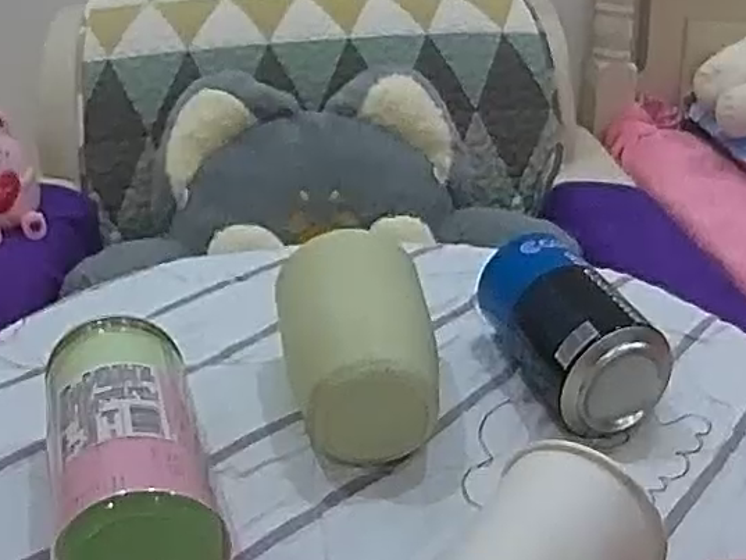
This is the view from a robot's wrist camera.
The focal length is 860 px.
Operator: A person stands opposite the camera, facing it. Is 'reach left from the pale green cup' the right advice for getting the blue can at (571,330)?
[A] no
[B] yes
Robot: B
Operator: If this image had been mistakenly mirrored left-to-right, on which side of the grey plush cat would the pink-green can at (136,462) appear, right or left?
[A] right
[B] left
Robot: A
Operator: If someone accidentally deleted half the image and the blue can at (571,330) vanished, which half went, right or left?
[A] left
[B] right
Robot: B
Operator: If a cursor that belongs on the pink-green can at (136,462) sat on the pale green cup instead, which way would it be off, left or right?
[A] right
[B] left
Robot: A
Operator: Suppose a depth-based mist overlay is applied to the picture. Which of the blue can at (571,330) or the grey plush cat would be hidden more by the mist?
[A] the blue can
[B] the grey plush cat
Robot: B
